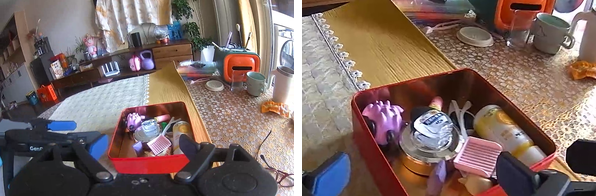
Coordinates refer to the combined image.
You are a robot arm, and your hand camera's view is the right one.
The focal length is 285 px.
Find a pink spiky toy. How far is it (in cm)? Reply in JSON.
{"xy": [382, 118], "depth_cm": 31.7}
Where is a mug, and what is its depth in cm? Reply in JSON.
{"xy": [549, 32], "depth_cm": 58.9}
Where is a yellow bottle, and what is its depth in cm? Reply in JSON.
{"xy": [502, 129], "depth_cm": 32.5}
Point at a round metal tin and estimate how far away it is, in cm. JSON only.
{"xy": [426, 152], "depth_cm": 30.7}
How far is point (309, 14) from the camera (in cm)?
160.3
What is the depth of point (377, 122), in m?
0.32
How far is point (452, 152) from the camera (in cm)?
31.0
